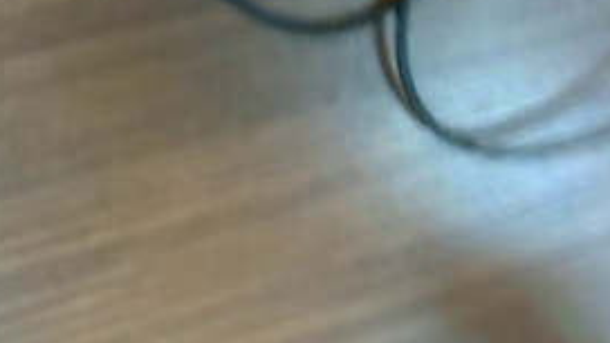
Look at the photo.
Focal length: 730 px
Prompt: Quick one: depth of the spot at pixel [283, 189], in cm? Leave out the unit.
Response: 27.5

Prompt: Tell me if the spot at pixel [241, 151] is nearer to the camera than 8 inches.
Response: no

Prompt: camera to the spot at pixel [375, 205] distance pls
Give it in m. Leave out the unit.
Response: 0.299

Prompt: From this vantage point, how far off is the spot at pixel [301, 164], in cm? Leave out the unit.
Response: 27.3

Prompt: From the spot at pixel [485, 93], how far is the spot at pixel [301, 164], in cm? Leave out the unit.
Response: 7.9

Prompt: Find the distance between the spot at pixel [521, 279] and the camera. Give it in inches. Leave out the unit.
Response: 14.2

